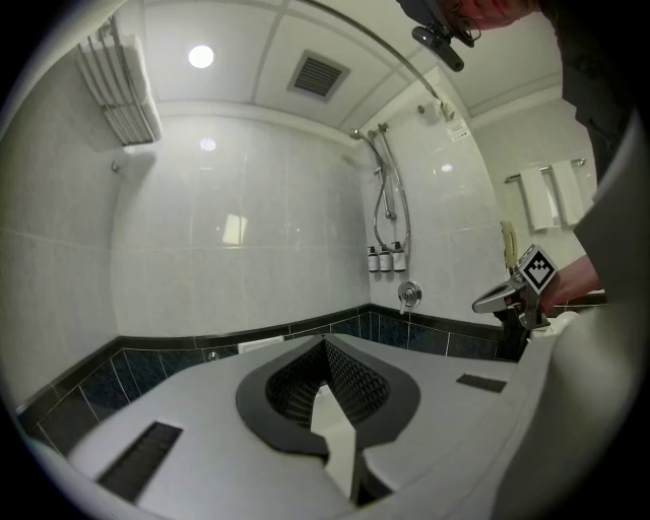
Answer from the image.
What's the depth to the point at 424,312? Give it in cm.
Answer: 66.8 cm
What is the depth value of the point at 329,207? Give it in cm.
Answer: 92.4 cm
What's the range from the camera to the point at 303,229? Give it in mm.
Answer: 829 mm
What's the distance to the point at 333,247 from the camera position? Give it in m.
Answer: 0.910 m
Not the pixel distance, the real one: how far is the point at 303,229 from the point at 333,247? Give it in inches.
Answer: 8.5 in
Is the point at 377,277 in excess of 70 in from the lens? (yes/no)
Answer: no
